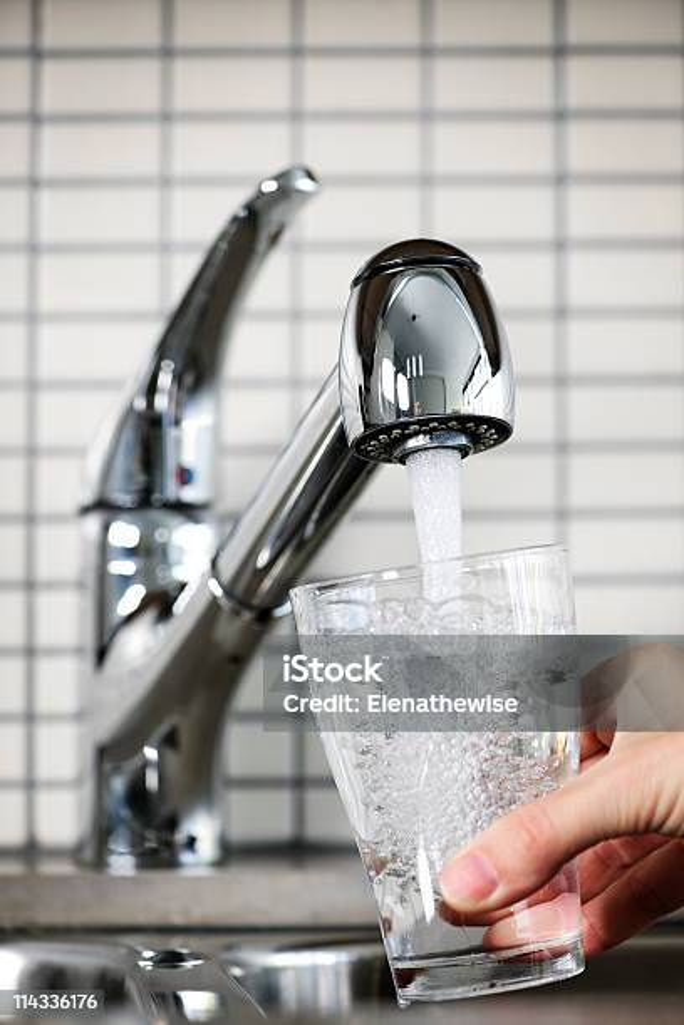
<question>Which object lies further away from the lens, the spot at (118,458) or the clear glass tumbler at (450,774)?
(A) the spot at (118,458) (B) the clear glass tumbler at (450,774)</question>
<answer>A</answer>
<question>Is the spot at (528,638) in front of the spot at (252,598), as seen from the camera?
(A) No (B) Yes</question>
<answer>B</answer>
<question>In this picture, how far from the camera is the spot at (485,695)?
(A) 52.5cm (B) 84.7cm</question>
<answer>A</answer>
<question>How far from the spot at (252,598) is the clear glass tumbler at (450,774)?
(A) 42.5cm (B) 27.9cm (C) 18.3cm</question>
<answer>C</answer>
